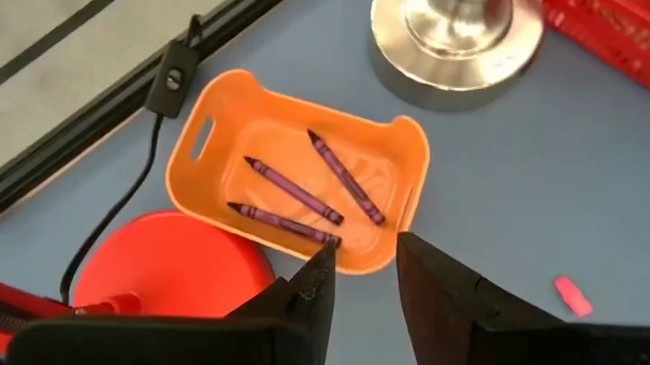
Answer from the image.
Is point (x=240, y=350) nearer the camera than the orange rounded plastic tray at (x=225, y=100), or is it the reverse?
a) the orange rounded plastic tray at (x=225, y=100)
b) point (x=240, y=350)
b) point (x=240, y=350)
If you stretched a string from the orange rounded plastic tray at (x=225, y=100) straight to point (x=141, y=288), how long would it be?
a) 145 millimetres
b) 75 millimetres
a) 145 millimetres
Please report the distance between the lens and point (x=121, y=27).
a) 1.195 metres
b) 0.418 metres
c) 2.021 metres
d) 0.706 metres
a) 1.195 metres
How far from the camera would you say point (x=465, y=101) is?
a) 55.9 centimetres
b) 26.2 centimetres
b) 26.2 centimetres
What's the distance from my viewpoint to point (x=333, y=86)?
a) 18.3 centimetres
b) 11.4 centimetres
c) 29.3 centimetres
c) 29.3 centimetres
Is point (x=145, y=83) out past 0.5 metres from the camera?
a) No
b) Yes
a) No
